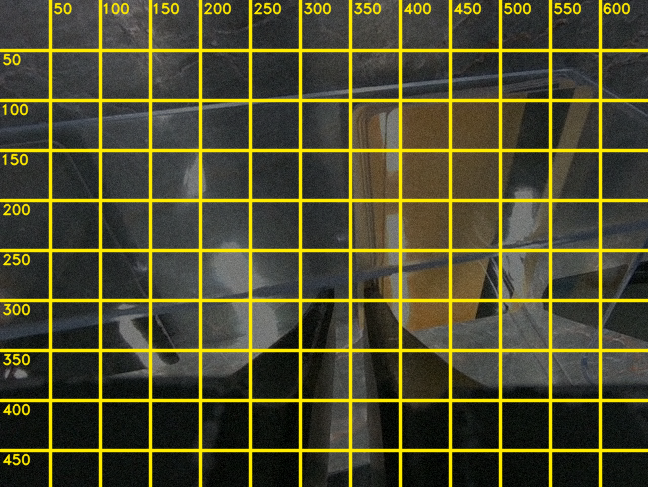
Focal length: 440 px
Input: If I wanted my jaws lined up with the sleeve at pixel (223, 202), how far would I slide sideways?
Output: left 3.5 centimeters
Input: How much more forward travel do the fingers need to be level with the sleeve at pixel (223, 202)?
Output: 0.6 centimeters
